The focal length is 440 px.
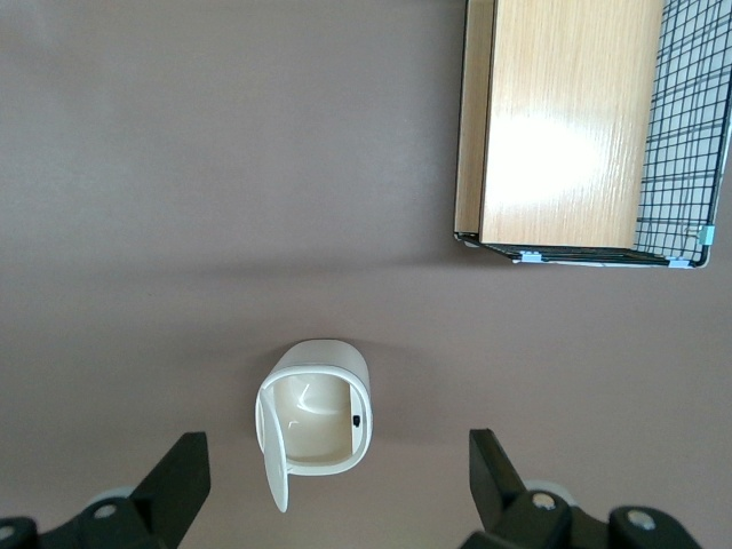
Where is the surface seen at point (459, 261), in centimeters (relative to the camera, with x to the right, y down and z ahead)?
(11.8, -1.9, 59.2)

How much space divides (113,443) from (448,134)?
644 millimetres

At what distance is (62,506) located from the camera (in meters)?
0.656

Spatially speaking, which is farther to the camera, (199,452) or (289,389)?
(289,389)

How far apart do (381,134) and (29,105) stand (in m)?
0.457

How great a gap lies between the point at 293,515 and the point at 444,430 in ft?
0.860

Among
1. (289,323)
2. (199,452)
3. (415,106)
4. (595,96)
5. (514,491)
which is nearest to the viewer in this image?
(514,491)

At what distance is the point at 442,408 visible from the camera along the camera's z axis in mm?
627

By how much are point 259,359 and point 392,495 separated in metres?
0.284

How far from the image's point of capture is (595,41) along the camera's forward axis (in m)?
0.417

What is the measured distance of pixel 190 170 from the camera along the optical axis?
0.576m

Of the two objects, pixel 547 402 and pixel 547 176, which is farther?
pixel 547 402

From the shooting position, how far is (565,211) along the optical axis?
17.24 inches

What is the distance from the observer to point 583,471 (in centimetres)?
64.2

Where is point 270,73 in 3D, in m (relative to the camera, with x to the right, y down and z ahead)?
(-0.128, -0.256, 0.556)

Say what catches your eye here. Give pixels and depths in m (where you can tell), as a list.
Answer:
- trash can (320, 416): 0.617 m
- lid (271, 452)

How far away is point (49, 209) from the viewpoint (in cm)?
58.6

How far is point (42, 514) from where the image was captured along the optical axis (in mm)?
657
